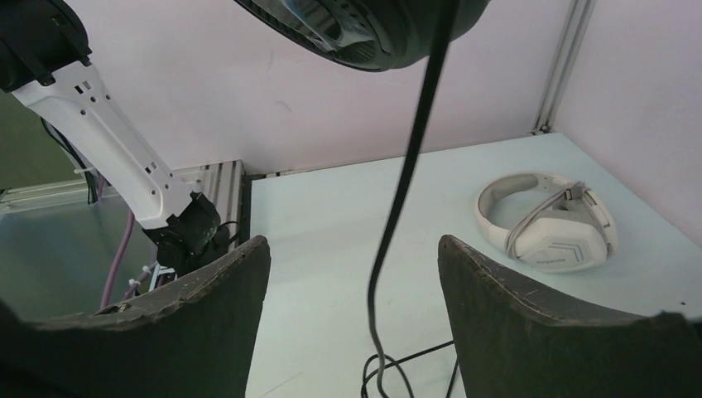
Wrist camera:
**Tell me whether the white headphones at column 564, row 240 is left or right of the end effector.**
right

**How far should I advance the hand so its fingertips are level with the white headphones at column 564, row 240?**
17.7 centimeters

